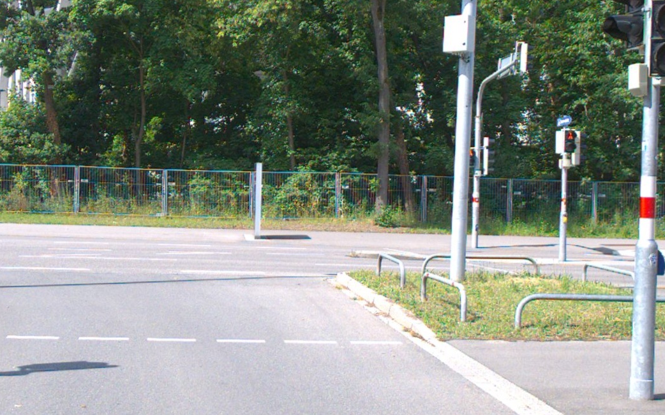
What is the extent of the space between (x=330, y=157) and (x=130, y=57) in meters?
9.89

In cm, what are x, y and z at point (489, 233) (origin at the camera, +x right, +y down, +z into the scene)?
(587, 92, 3932)

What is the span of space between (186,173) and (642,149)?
19.3 m

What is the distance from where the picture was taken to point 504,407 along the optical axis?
7.63 metres

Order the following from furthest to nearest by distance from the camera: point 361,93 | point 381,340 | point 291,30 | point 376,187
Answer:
1. point 361,93
2. point 376,187
3. point 291,30
4. point 381,340

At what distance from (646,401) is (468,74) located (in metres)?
36.2

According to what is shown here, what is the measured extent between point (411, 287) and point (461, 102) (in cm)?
2909

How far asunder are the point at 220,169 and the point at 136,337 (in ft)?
108

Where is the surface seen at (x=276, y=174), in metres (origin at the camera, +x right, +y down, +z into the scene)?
(-2.38, -1.34, 43.93)

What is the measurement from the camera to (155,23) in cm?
4234

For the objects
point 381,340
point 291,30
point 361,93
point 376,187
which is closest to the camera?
point 381,340

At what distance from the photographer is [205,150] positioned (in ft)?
149

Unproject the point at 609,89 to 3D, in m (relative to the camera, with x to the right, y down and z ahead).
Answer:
(11.49, -4.71, 44.13)

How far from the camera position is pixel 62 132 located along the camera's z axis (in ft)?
140

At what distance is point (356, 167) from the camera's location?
42.9 meters

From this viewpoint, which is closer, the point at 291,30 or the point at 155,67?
the point at 291,30

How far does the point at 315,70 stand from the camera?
44.2m

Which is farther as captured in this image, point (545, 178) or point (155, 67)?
point (545, 178)

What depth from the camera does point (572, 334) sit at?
435 inches

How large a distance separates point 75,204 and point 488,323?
32.2 m

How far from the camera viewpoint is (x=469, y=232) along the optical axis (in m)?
39.2

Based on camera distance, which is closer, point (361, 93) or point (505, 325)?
point (505, 325)

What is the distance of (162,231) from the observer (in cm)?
3575
